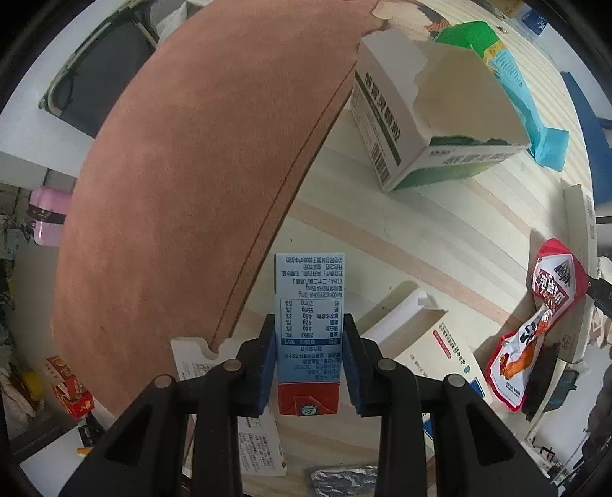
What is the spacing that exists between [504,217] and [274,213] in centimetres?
18.9

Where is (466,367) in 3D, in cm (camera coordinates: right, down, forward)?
(11.9, 8.0, 13.2)

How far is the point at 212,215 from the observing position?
5.95 inches

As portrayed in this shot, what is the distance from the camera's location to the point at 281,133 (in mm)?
151

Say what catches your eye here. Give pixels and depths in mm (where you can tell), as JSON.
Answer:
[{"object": "light blue packet", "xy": [536, 115]}, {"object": "green-and-white box", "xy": [420, 126]}, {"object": "striped tabletop", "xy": [401, 237], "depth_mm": 148}, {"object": "red wrapper", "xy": [536, 324]}]

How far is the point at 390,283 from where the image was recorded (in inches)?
5.80

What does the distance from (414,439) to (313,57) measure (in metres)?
0.249

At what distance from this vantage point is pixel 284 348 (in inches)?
3.94

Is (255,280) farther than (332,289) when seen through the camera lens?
Yes

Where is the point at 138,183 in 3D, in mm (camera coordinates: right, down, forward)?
(-142, -64, 153)

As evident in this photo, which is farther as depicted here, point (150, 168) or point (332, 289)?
point (150, 168)

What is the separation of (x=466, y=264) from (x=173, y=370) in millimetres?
240

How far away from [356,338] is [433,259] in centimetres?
9.3

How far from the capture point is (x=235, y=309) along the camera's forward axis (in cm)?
15.0

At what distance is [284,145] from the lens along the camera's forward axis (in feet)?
0.494

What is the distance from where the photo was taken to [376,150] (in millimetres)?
135

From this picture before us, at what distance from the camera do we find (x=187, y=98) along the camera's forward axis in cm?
15.4
